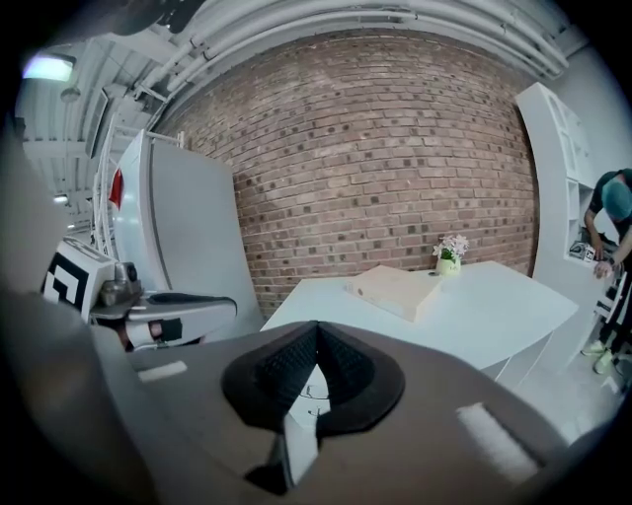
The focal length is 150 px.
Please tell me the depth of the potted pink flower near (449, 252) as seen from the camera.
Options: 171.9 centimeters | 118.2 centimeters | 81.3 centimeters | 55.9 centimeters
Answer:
55.9 centimeters
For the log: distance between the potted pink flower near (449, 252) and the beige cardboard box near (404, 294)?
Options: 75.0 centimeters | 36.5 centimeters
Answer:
36.5 centimeters
